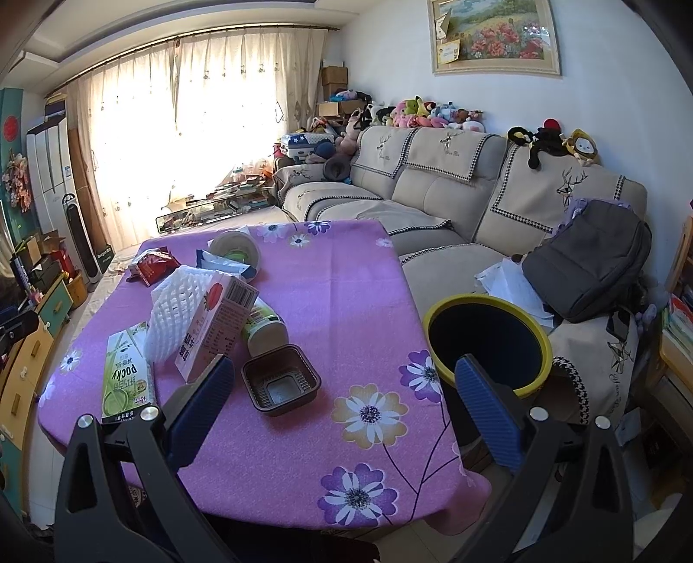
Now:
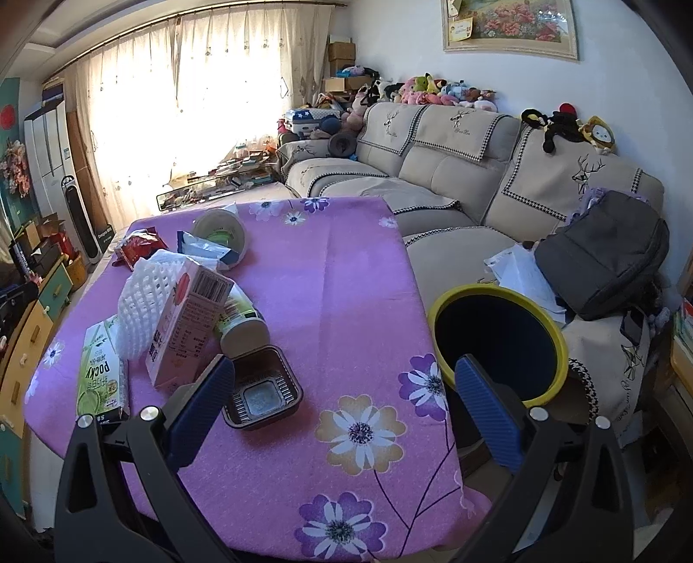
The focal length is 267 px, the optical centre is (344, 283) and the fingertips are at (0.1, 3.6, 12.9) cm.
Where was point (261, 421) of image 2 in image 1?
[285, 405]
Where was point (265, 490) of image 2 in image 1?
[289, 466]
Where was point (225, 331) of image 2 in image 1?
[252, 332]
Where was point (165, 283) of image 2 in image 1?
[196, 292]
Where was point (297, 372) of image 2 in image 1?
[314, 366]
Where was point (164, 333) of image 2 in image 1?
[197, 335]
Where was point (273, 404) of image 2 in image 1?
[294, 394]
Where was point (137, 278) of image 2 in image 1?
[173, 286]
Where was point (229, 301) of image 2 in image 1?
[254, 308]
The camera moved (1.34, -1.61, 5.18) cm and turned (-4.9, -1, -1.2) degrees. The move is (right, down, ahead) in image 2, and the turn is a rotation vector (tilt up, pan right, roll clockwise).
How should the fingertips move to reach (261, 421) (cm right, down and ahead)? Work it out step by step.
In image 1: (285, 405)
Lens distortion: too large to triangulate
Depth by eye ≈ 18.1 cm
Right of the camera ≈ -6.4 cm
Down from the camera ≈ 10.8 cm
From the fingertips = (right, down, depth) - fingertips = (-6.4, 10.8, 18.1) - (0.1, 3.6, 12.9) = (-6.5, 7.2, 5.2) cm
Between the fingers? no
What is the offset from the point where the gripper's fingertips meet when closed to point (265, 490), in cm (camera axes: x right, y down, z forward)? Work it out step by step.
In image 1: (289, 466)
Lens distortion: too large to triangulate
Depth by eye ≈ 15.3 cm
Right of the camera ≈ -6.1 cm
Down from the camera ≈ 16.0 cm
From the fingertips = (right, down, depth) - fingertips = (-6.1, 16.0, 15.3) - (0.1, 3.6, 12.9) = (-6.2, 12.4, 2.4) cm
Between the fingers? no
